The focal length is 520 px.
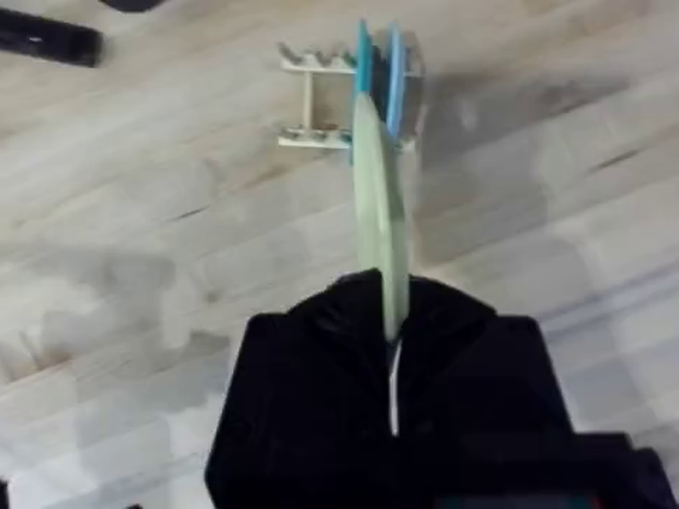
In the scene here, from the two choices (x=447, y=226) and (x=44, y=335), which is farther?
(x=44, y=335)

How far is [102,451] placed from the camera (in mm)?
570

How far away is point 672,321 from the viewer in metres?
0.465

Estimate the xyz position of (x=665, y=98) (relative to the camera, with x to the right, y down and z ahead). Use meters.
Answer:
(0.293, -0.141, 0.440)

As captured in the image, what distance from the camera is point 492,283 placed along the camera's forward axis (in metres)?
0.486

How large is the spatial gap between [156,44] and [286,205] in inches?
7.69

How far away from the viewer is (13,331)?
1.857 ft

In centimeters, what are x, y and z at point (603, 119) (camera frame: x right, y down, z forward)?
(24.0, -12.3, 45.0)

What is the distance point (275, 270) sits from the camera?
51.6cm

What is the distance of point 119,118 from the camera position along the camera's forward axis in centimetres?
52.0

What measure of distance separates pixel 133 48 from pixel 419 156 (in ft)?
0.953

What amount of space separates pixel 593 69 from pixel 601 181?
3.98 inches

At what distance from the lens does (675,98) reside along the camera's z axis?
0.438m

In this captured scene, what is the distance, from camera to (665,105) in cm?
44.1

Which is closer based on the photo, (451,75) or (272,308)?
(451,75)

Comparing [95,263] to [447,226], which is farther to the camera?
[95,263]

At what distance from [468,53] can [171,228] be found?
0.329 metres

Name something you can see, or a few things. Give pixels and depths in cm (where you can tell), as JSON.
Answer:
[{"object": "rack", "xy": [317, 98], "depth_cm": 48.7}, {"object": "cream plate", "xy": [381, 212]}, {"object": "blue plate", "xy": [362, 71], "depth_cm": 37.1}]
